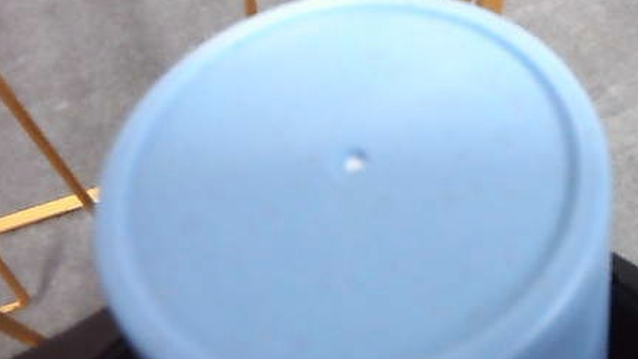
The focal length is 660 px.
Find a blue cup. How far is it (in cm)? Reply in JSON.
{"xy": [354, 214], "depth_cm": 7.5}
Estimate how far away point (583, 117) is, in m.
0.08
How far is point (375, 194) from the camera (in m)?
0.08
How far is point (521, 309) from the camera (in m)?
0.07
